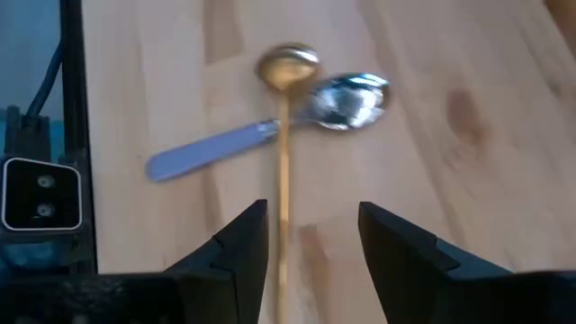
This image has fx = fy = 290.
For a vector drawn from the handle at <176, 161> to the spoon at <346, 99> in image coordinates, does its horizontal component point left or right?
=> Right.
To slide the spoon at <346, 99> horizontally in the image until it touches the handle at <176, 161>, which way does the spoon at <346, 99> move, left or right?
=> Left.
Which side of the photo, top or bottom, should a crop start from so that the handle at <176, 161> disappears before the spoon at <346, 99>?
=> Bottom.
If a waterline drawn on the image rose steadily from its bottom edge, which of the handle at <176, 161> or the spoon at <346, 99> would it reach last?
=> The spoon.
